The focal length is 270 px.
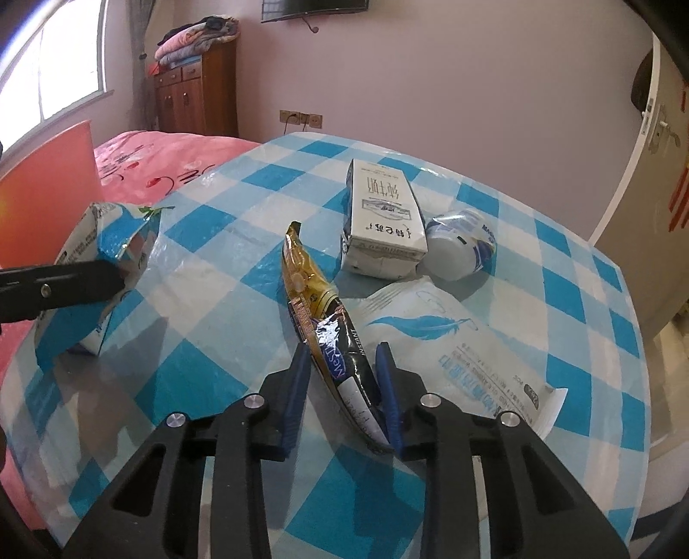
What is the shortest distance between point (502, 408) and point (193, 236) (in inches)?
10.23

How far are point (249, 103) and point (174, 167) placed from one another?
56.90 inches

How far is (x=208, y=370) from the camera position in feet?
0.434

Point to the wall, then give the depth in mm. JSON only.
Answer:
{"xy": [451, 85], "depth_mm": 897}

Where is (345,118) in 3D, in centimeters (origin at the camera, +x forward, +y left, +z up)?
(129.8, 1.3, 95.4)

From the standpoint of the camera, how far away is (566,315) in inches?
7.08

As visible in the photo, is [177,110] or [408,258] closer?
[408,258]

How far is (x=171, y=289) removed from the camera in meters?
0.166

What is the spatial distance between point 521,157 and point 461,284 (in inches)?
47.20

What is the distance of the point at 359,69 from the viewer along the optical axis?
1050 mm

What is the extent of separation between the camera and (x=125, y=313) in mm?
147

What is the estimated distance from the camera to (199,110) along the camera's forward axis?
4.526 ft

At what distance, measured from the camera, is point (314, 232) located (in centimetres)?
21.8

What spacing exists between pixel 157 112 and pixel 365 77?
2.022 metres

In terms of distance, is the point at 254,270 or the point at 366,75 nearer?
the point at 254,270

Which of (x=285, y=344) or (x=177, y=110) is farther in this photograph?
(x=177, y=110)

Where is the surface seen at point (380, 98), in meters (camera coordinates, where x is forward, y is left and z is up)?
(1.123, -0.167, 0.973)

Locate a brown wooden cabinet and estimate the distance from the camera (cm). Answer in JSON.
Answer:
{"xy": [198, 90], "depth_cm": 125.9}

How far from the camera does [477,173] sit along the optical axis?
112.8cm

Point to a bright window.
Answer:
[55, 74]
